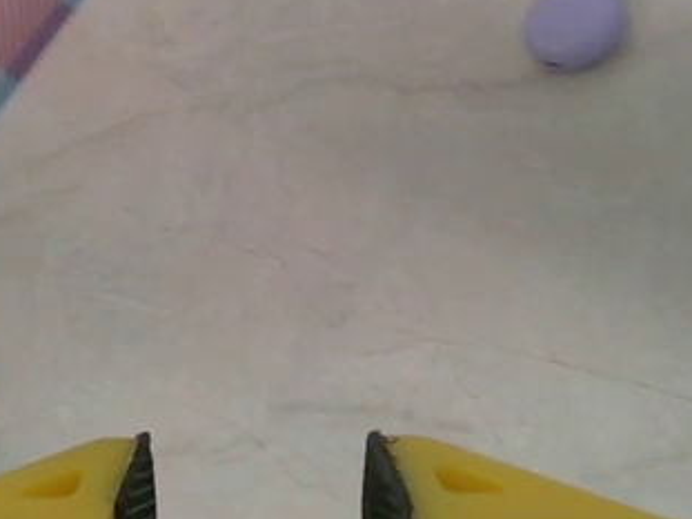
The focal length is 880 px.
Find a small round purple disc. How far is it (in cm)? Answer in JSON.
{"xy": [577, 21], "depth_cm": 42.6}
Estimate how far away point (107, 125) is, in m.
0.643
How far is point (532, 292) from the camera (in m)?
0.385
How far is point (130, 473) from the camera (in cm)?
8.2
